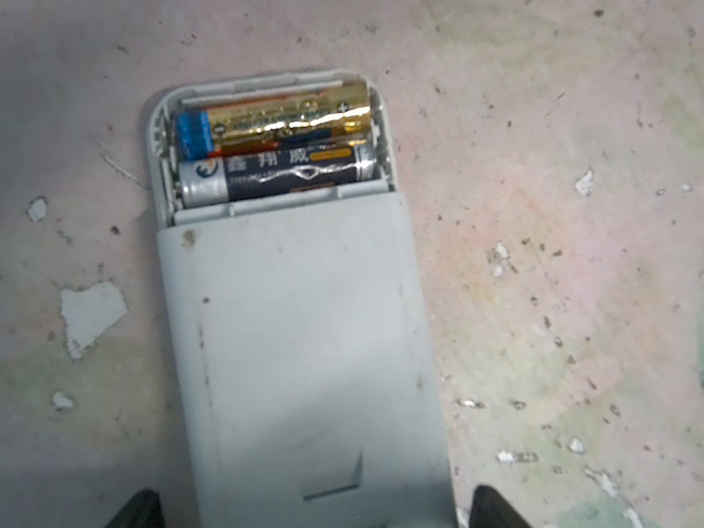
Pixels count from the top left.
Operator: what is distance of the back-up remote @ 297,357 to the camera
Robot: roughly 3.5in
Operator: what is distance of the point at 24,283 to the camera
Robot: roughly 3.6in
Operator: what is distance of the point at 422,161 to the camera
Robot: roughly 4.5in
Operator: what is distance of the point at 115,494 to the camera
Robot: roughly 3.7in
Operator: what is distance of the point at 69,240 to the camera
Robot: roughly 3.7in
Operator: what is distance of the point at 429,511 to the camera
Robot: roughly 3.7in
